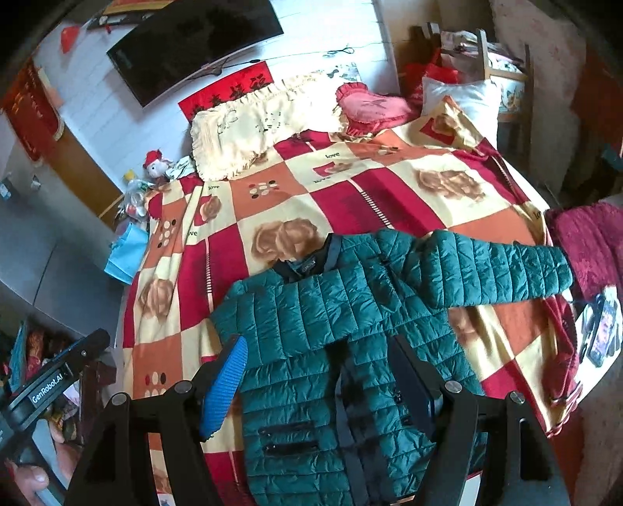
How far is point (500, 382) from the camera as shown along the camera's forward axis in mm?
322

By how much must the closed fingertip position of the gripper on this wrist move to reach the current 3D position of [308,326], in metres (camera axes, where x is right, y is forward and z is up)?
(-0.010, 0.317, -0.058)

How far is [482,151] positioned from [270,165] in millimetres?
856

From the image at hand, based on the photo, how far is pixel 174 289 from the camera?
0.686 m

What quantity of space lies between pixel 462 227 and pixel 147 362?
96.8 cm

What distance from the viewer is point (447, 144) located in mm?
681

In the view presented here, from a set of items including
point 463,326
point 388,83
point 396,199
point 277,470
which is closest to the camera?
point 277,470

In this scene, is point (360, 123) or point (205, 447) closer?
point (205, 447)

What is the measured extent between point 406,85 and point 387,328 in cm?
125.7

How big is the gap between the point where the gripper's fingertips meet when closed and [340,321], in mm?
320

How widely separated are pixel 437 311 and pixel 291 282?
312 mm

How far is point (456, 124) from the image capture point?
0.631m

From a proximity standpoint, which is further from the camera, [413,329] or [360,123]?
[360,123]

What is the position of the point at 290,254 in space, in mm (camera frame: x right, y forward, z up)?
(-60, 618, 56)

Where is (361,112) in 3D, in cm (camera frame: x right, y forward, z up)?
(21.1, 85.9, 71.7)

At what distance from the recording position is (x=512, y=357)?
1.090 feet

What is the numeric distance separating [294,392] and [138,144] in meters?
1.428

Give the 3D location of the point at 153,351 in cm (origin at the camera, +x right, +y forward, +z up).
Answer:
(-48.7, 58.8, -22.8)

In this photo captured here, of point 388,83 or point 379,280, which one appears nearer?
point 379,280

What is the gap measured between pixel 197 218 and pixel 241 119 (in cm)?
51.1

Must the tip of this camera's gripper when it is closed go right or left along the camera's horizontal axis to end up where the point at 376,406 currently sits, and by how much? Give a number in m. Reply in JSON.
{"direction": "right", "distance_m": 0.107}

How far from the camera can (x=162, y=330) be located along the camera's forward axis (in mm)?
617

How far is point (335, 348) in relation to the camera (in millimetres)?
438

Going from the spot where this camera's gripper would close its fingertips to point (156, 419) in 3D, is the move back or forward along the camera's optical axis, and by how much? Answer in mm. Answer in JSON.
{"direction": "back", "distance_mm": 73}

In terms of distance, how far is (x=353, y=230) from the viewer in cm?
59.9

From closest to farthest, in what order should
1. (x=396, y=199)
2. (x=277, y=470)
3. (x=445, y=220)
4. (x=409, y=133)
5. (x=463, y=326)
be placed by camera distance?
(x=277, y=470)
(x=463, y=326)
(x=445, y=220)
(x=396, y=199)
(x=409, y=133)

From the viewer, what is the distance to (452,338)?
1.255 feet
